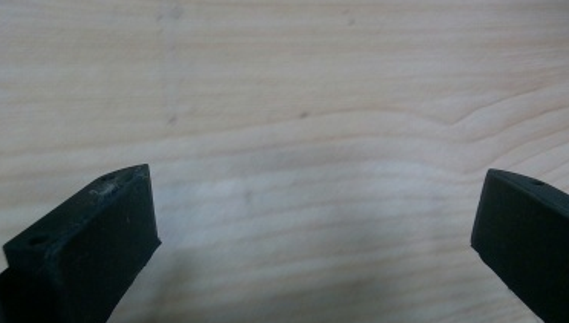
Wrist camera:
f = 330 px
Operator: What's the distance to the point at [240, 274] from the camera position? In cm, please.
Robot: I'd estimate 10.8 centimeters.
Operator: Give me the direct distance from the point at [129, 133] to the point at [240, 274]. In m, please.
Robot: Approximately 0.071 meters.
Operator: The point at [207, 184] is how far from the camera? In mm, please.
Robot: 123 millimeters, roughly.
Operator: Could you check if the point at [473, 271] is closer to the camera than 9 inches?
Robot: yes
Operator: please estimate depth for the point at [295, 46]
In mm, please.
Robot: Its depth is about 165 millimeters.
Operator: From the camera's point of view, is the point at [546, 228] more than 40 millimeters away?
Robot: yes
